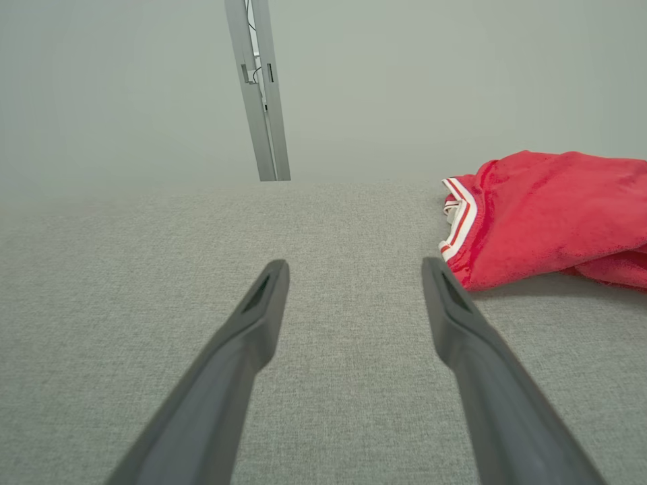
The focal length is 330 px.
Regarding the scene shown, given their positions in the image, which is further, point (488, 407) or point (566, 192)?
point (566, 192)

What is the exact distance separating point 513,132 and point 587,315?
601 millimetres

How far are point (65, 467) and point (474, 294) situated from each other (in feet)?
0.936

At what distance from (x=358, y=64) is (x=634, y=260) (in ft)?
1.957

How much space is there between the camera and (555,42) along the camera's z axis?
0.608m

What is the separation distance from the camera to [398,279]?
0.277 m

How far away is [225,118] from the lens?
746 millimetres

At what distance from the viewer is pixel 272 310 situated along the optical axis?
9.1cm

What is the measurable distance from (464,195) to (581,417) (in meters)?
0.222

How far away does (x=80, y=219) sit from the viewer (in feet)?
1.396

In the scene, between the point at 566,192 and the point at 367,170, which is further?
the point at 367,170

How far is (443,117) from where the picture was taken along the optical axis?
704 millimetres

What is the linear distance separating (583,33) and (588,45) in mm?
26

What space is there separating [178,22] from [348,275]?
26.04 inches

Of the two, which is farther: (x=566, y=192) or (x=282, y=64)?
(x=282, y=64)

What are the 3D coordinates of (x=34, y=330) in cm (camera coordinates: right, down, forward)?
(-22.6, 6.9, 26.5)

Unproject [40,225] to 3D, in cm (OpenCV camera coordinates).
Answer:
(-35.0, -2.0, 42.1)

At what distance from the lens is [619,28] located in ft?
1.912

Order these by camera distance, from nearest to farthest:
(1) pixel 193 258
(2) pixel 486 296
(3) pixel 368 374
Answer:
(3) pixel 368 374, (2) pixel 486 296, (1) pixel 193 258

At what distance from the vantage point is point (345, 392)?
7.98 inches

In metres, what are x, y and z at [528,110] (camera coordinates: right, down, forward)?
(0.438, -0.283, 0.680)

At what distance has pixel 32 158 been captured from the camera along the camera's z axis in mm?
840

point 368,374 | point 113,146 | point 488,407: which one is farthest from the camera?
point 113,146
